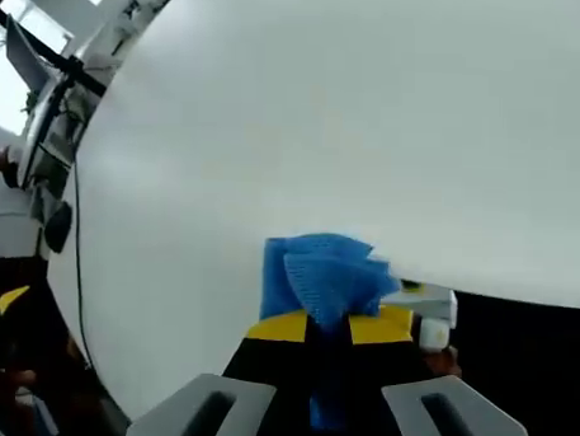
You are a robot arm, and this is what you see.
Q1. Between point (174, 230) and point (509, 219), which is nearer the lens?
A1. Point (509, 219).

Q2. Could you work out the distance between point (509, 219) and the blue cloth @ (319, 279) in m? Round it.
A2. 0.11 m.

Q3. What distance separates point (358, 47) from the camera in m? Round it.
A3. 0.17 m.

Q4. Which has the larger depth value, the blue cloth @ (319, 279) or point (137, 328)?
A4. Point (137, 328).

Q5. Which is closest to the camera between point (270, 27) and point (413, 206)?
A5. Point (413, 206).

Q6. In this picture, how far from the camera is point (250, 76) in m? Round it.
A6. 0.21 m.

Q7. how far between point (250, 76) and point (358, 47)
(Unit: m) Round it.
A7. 0.10 m.

